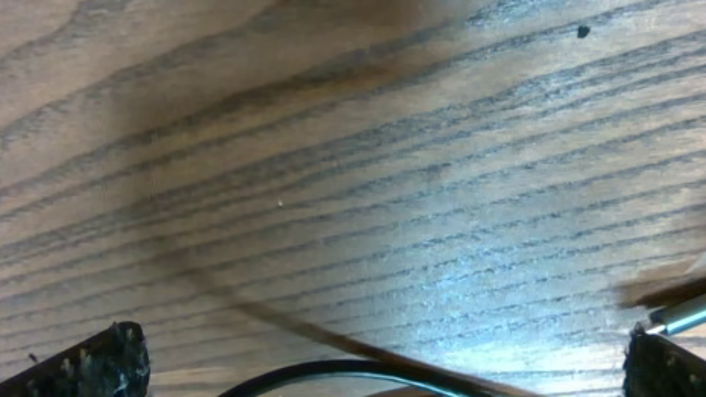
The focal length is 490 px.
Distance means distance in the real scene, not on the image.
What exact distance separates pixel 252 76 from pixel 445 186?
0.056 m

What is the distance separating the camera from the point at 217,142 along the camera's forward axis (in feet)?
0.428

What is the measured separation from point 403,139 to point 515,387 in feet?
0.295

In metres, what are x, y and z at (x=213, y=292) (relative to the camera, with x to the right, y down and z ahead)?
(-0.041, 0.028, 0.151)

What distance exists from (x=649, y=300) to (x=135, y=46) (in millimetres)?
154

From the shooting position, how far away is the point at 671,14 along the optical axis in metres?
0.105

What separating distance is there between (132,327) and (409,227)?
70 mm

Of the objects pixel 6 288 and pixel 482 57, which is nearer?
pixel 482 57

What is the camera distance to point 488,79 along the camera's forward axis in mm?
116

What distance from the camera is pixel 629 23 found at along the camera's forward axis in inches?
4.20

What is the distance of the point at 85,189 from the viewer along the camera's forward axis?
14.1 centimetres

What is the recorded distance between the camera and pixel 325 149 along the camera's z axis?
0.421 feet

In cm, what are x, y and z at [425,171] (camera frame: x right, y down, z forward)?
(1.9, -0.7, 12.8)

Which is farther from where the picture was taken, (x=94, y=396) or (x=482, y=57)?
(x=482, y=57)

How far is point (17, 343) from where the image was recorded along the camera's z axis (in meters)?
0.168

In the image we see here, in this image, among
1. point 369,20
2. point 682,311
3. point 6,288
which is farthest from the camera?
point 6,288

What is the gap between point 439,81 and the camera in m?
0.117
